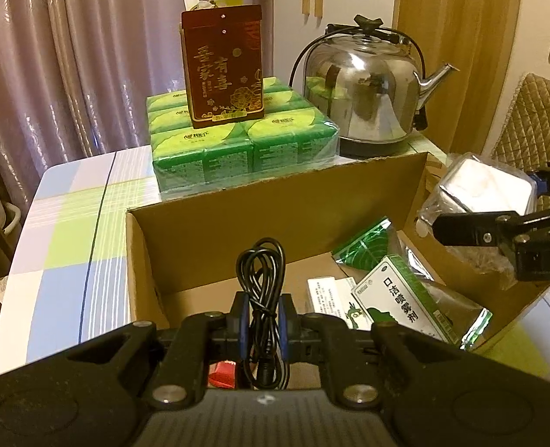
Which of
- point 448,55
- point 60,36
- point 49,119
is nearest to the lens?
point 448,55

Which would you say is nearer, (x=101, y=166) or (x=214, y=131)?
(x=214, y=131)

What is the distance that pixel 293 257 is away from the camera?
1.251 feet

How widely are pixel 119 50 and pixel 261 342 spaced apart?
134.1 cm

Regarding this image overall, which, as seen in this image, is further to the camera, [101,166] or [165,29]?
[165,29]

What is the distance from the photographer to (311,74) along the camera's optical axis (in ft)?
1.72

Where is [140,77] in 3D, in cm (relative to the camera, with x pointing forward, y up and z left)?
(118.8, 61.3, 56.2)

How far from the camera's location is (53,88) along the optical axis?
1.00 m

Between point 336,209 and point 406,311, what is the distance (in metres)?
0.14

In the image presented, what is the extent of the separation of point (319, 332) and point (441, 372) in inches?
1.69

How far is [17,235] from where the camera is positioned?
3.682 ft

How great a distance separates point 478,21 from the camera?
24.11 inches

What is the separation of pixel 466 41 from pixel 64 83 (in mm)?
1409

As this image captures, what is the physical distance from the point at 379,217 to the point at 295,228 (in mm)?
117

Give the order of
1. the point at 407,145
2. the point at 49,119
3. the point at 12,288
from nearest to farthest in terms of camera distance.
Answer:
the point at 12,288 < the point at 407,145 < the point at 49,119

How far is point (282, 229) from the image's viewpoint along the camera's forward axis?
13.47 inches

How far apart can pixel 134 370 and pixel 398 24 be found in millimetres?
748

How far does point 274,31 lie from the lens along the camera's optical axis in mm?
1192

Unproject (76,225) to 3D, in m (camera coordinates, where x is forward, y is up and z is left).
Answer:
(0.423, -0.003, 0.297)

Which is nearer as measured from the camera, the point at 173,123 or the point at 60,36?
the point at 173,123

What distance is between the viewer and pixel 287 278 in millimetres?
372

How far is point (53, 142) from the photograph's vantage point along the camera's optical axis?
1.14m

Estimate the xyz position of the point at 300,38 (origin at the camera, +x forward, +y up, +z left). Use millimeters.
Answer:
(1001, 641, -91)
